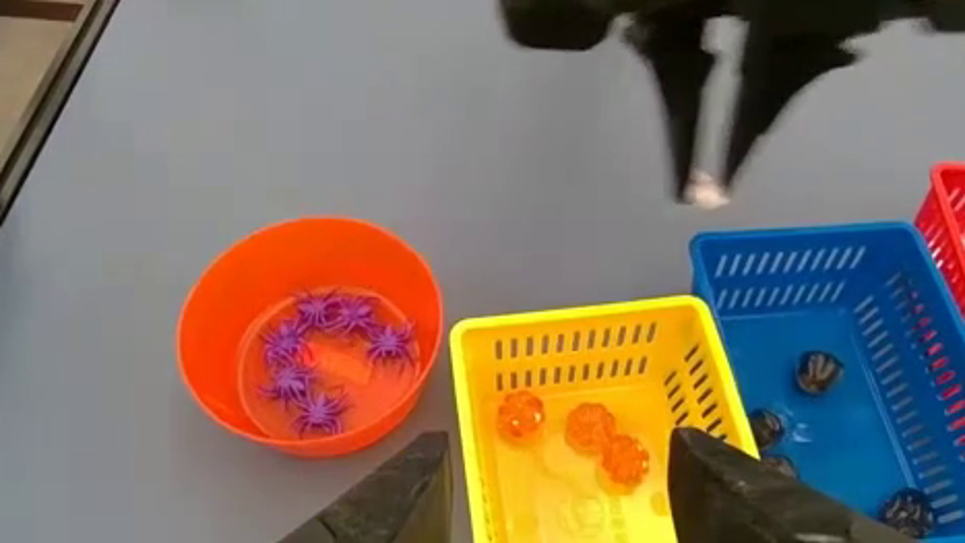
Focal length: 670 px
Quick check: is the orange bowl @ (313, 254) more than 0.1 meters away from the fingertips on the gripper, as the crow flies? (yes/no)
=> yes
Along the camera's axes, how far is it from the blue basket @ (835, 290) to the orange bowl @ (313, 254) in each of left/right, up/down and forward/back?
=> 0.269 meters to the left, 0.017 meters up, 0.007 meters back
